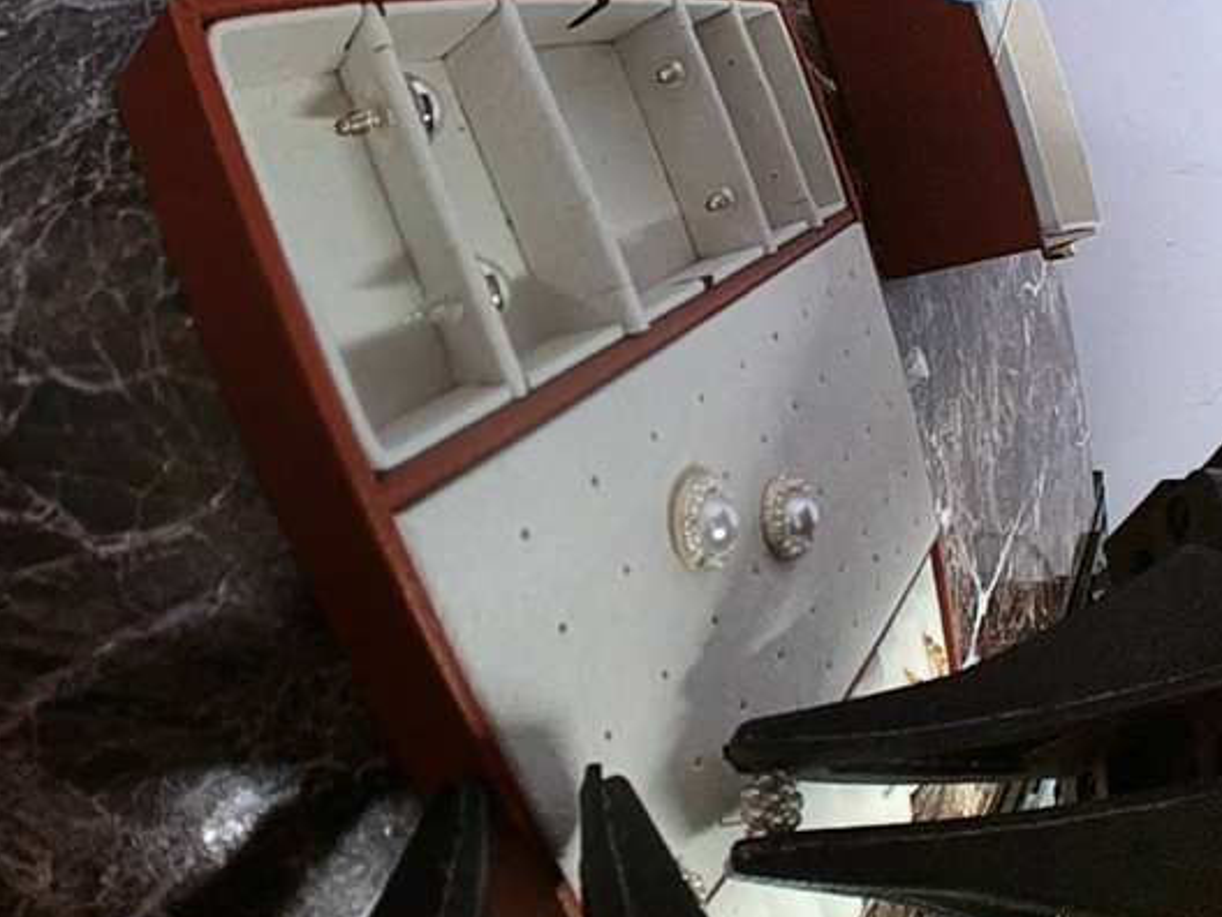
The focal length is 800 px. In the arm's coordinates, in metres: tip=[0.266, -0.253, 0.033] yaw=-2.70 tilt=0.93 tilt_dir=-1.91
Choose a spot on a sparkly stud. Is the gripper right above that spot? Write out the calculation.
Sparkly stud: at (704, 515)
Spot straight below the gripper: (437, 777)
Error right in the picture ≈ 0.030 m
Error up in the picture ≈ 0.039 m
Picture right, in the arm's axes = (cos(yaw), sin(yaw)) = (cos(-2.70), sin(-2.70)) = (-0.904, -0.427)
Picture up, in the arm's axes = (-sin(yaw), cos(yaw)) = (0.427, -0.904)
Move = error right * picture right + error up * picture up = 0.030 * (-0.904, -0.427) + 0.039 * (0.427, -0.904) = (-0.010, -0.048) m
Target = tip + move = (0.266, -0.253) + (-0.010, -0.048) = (0.256, -0.301) m
Distance to move = sqrt((-0.010)^2 + (-0.048)^2) = 0.049 m
Lined up (within 0.02 m)? 0.049 >= 0.02, so no
